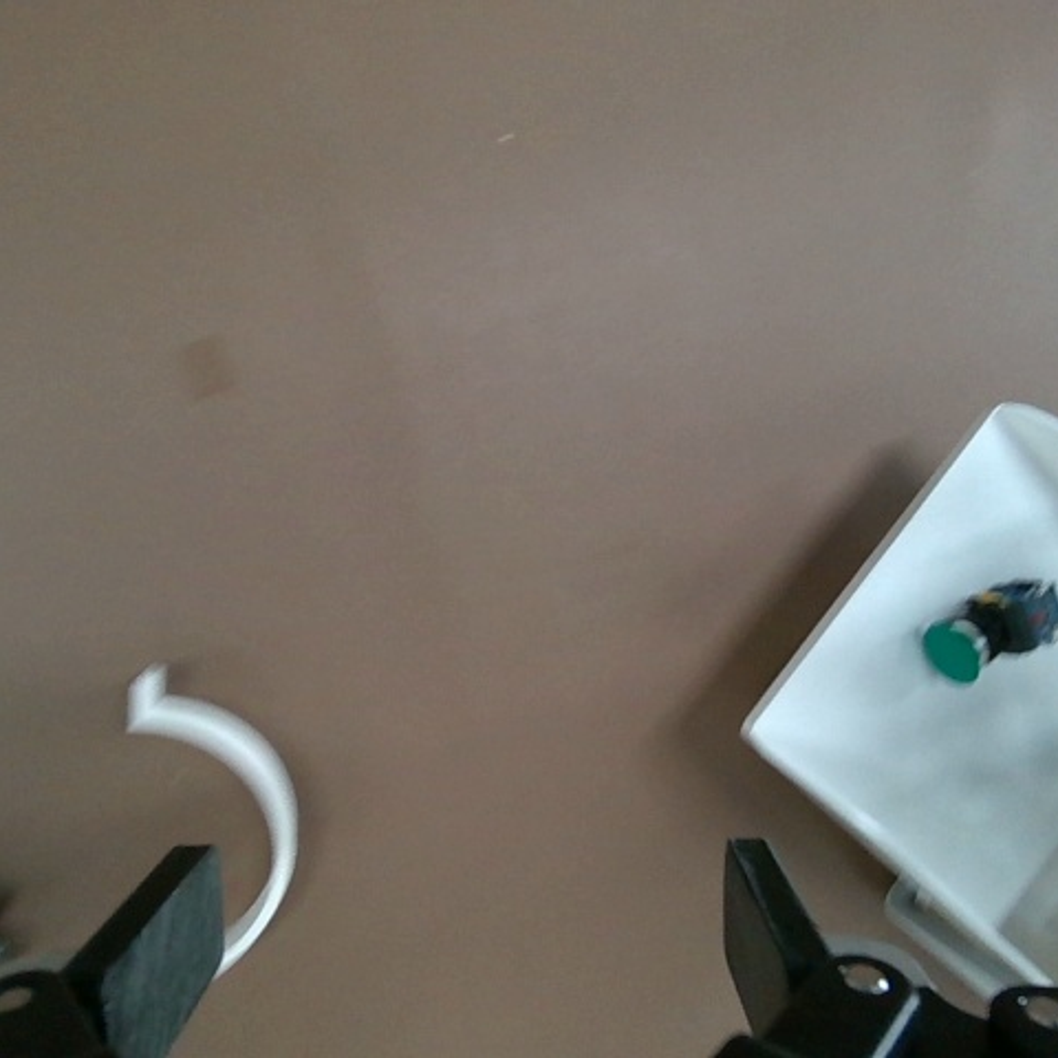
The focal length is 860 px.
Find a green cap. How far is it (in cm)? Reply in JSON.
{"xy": [957, 651], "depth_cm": 50.2}
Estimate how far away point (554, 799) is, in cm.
53.7
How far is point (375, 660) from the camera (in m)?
0.502
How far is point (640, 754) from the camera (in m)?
0.550
